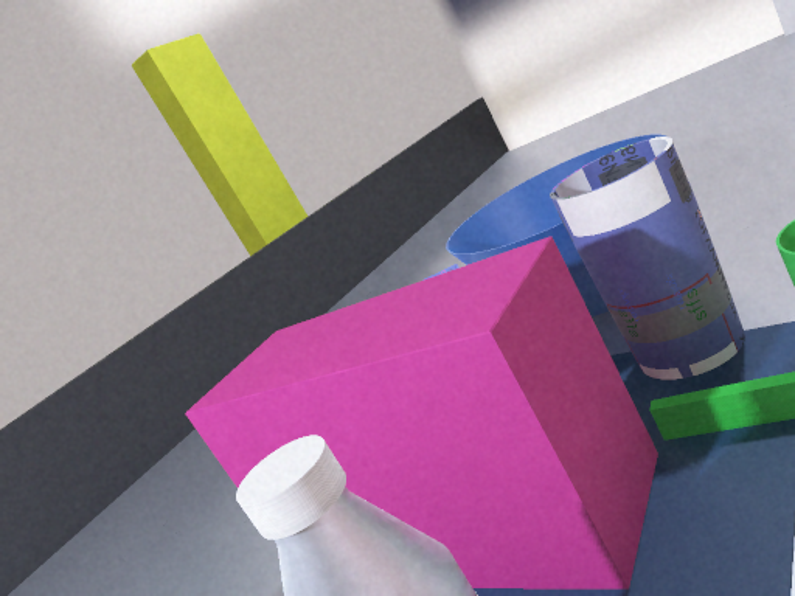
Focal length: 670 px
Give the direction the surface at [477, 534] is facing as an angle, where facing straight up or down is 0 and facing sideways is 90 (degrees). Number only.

90

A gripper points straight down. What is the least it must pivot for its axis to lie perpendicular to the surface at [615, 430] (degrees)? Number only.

90

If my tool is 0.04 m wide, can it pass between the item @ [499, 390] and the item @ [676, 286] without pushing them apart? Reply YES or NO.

YES

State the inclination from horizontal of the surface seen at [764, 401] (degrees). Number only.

90

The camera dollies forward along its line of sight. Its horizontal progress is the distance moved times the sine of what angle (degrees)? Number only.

75

